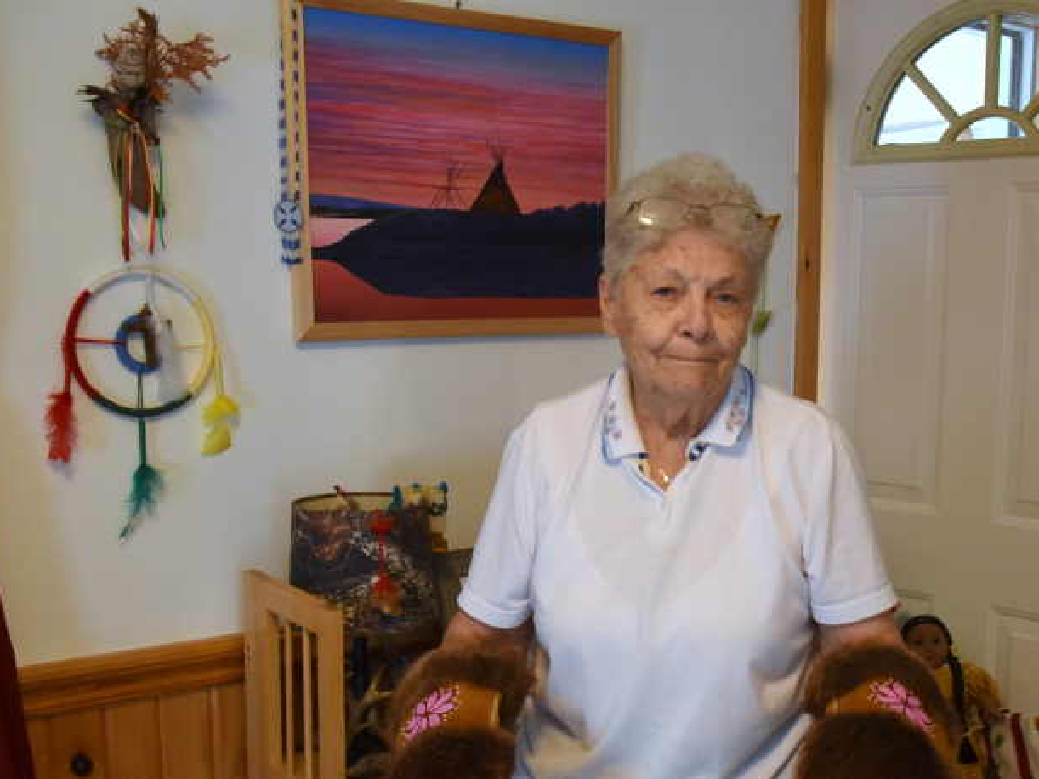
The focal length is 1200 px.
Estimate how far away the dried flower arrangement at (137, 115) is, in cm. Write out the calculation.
Opposite edges: (209, 36), (126, 259)
Actual size ≈ 33.7 cm
Size in the image = √((209 - 126)² + (259 - 36)²) = 238 px
Distance = focal length × actual size / size in the image = 1200 × 33.7 / 238 = 169.9 cm
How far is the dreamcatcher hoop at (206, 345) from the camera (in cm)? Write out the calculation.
Opposite edges: (129, 264), (129, 417)
Actual size ≈ 22.5 cm
Size in the image = 417 - 264 = 153 px
Distance = focal length × actual size / size in the image = 1200 × 22.5 / 153 = 176.5 cm
